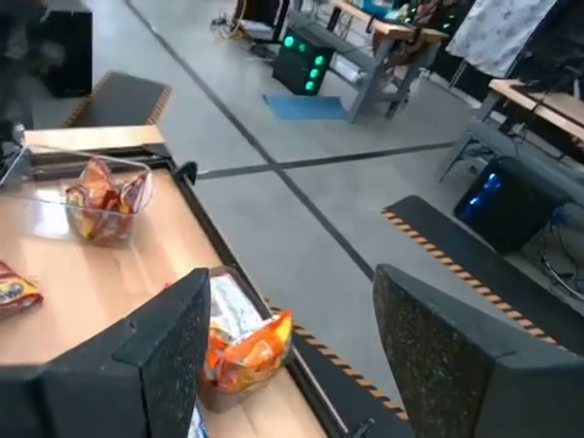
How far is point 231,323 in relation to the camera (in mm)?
559

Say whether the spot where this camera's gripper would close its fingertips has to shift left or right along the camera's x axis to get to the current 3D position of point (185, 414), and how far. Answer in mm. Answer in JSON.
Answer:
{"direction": "left", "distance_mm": 21}

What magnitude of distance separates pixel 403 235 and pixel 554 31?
2607 mm

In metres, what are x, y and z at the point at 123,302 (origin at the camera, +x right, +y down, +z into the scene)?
(-0.284, 0.141, 0.641)

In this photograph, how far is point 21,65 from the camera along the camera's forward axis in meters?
0.45

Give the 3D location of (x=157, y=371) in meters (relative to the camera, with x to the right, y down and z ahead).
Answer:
(-0.022, 0.025, 0.062)

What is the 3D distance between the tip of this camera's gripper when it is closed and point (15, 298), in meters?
0.61

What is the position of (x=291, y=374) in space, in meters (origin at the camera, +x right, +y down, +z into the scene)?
(-0.002, 0.251, 0.644)

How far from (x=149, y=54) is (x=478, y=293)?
9.862 feet

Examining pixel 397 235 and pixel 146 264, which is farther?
pixel 397 235

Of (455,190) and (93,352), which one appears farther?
(455,190)

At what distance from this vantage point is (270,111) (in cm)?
312.9

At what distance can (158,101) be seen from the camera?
2.64 m

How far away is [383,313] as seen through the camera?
0.331ft

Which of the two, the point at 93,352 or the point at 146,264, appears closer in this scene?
the point at 93,352

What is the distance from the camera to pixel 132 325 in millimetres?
69

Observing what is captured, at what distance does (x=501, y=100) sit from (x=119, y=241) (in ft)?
9.20

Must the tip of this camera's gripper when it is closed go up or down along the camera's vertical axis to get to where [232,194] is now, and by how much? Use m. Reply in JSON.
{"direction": "up", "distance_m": 0.163}

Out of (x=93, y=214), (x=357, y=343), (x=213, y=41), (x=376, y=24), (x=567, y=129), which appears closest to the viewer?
(x=93, y=214)

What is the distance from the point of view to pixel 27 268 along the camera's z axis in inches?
24.61

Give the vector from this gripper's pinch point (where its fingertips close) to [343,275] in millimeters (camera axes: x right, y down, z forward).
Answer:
(261, 273, 1973)

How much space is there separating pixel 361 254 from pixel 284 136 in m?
1.12

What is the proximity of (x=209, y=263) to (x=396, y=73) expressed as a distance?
128.75 inches

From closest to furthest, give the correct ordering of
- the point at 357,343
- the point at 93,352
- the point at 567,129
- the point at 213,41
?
the point at 93,352
the point at 357,343
the point at 567,129
the point at 213,41

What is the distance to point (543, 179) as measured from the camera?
8.380 ft

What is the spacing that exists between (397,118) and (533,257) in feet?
5.58

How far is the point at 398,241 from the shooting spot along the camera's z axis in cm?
244.2
